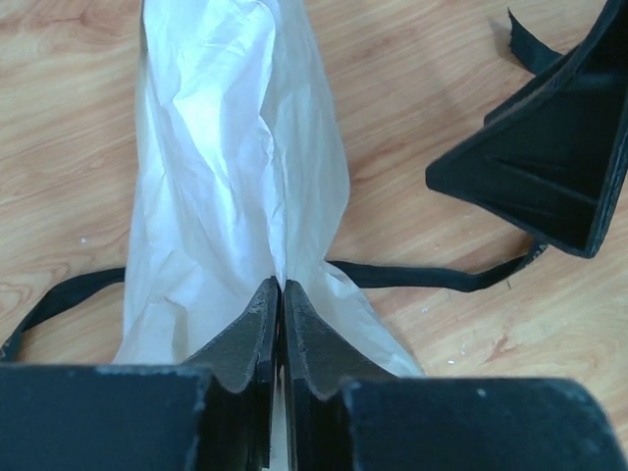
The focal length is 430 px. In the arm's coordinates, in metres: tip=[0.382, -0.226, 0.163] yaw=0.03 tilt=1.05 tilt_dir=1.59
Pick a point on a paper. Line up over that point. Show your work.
Paper: pixel (244, 182)
Going straight down, the gripper lands at: (279, 299)
Gap right in the image ≈ -0.014 m
Gap up in the image ≈ 0.041 m
Image right, in the arm's axes = (cos(yaw), sin(yaw)) = (cos(0.03), sin(0.03)) = (1.000, 0.030)
Image up, in the arm's axes = (-sin(yaw), cos(yaw)) = (-0.030, 1.000)
Move = gap right × image right + gap up × image up = -0.014 × (1.000, 0.030) + 0.041 × (-0.030, 1.000) = (-0.015, 0.041) m
Goal = tip + move = (0.382, -0.226) + (-0.015, 0.041) = (0.367, -0.185) m
Distance to move = √((-0.015)² + 0.041²) = 0.044 m
Lined up already (within 0.02 m)? 0.044 ≥ 0.02, so no
